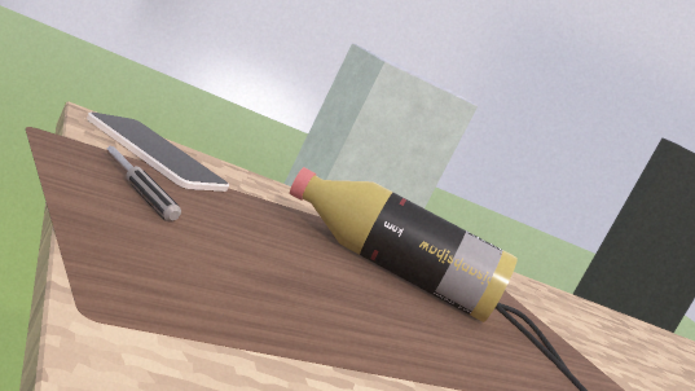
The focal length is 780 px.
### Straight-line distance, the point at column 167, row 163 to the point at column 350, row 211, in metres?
About 0.172 m

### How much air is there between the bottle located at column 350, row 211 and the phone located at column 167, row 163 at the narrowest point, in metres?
About 0.058 m

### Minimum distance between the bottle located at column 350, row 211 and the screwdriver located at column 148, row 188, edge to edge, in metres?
About 0.158 m

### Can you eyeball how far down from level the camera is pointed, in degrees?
About 12°

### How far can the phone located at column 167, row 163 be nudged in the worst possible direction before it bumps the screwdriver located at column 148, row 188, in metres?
About 0.039 m

